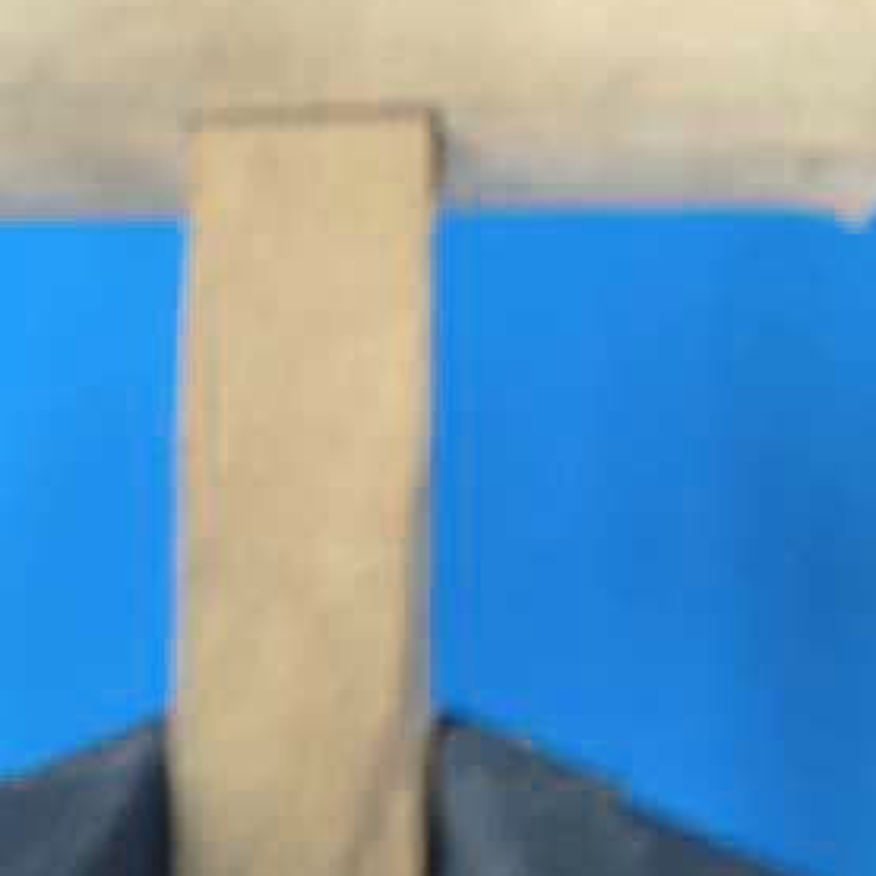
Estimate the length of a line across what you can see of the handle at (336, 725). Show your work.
True size ≈ 1.7 cm
Endpoints: (167, 725), (430, 726)
Apparent size = sqrt((430 - 167)^2 + (726 - 725)^2) = 263 px
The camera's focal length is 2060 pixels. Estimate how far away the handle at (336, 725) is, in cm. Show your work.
Depth = focal length * true size / apparent size = 2060 * 1.7 / 263 = 13.3 cm
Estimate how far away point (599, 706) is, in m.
0.242
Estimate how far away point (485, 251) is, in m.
0.268
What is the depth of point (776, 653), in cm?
24.2
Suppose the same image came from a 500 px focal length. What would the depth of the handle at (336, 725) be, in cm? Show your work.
Depth = focal length * true size / apparent size = 500 * 1.7 / 263 = 3.2 cm
